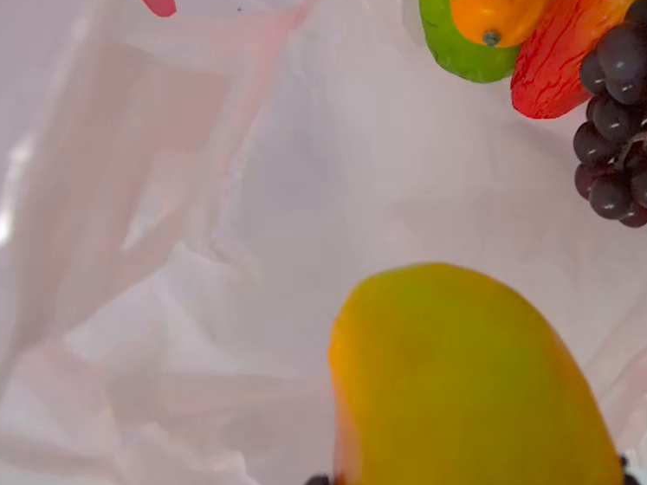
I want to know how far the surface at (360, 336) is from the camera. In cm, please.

The depth of the surface at (360, 336) is 9.8 centimeters.

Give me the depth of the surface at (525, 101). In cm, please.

The distance from the camera to the surface at (525, 101) is 25.1 centimeters.

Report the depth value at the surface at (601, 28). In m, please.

The surface at (601, 28) is at a depth of 0.200 meters.

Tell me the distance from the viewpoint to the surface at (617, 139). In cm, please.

From the lens, the surface at (617, 139) is about 19.7 centimeters away.

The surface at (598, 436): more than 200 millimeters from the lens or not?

no

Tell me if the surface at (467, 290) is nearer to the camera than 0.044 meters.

no

